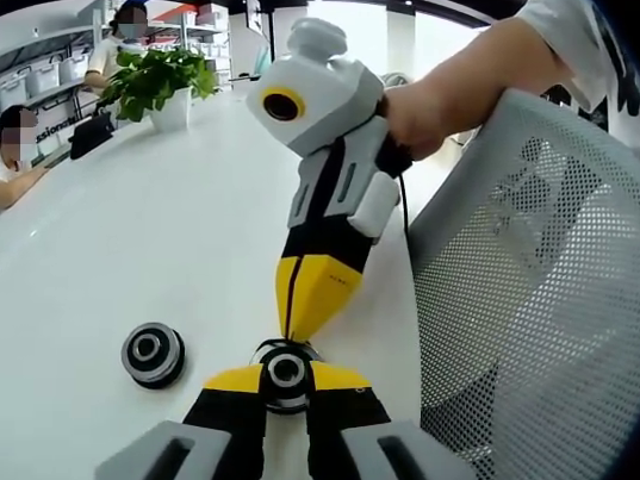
Query: Determine whether pixel (147, 135) is positioned farther from the camera than pixel (461, 418). (yes/no)
Result: yes
Query: How far off is pixel (352, 103) from whoever took this picture?
Result: approximately 123mm
Query: the depth at pixel (104, 373)?
Result: approximately 109mm
Query: Tell me whether pixel (254, 318) is closer to the camera than pixel (312, 313). (yes/no)
Result: no
